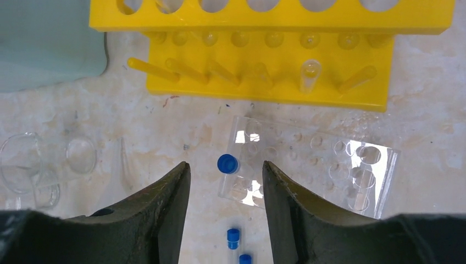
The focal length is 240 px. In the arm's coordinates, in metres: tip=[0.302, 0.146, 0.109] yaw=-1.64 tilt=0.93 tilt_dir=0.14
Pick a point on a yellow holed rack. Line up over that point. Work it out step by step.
Yellow holed rack: pixel (290, 54)
Going straight down, the gripper lands at: (230, 165)
Gap right in the image: about 0.037 m
Gap up in the image: about 0.094 m
Image right, in the arm's axes = (cos(yaw), sin(yaw)) = (cos(-1.64), sin(-1.64)) = (-0.069, -0.998)
Image up, in the arm's axes = (-sin(yaw), cos(yaw)) = (0.998, -0.069)
Move = gap right * image right + gap up * image up = 0.037 * (-0.069, -0.998) + 0.094 * (0.998, -0.069) = (0.091, -0.043) m
Target = tip + move = (0.302, 0.146) + (0.091, -0.043) = (0.393, 0.103) m
Length of the move = sqrt(0.091^2 + (-0.043)^2) = 0.101 m
Already lined up (within 0.02 m)? 0.101 >= 0.02, so no
